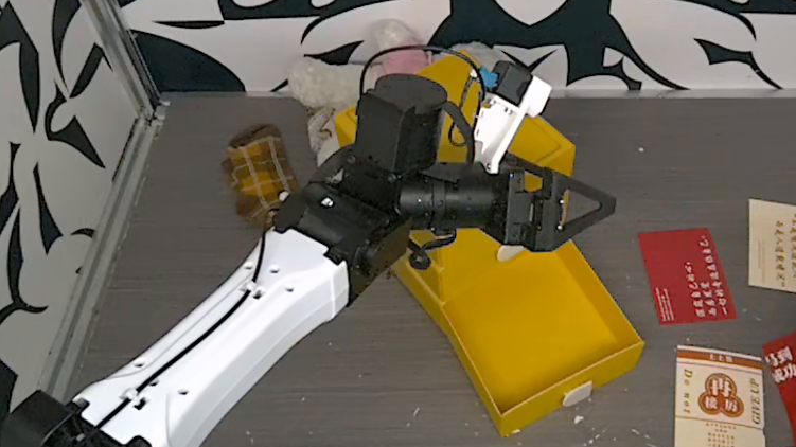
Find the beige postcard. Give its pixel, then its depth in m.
(788, 255), 1.051 m
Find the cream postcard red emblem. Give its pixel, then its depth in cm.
(720, 419), 90.4 cm
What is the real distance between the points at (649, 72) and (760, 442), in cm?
58.1
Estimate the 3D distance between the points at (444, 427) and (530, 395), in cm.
12.1
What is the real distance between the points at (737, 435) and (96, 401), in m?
0.68
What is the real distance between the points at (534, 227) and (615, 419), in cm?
36.9
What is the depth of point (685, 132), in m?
1.24
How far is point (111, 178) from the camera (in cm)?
119.0
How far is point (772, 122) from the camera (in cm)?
125.3
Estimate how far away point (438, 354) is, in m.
0.96
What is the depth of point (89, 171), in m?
1.12
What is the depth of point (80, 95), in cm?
109.2
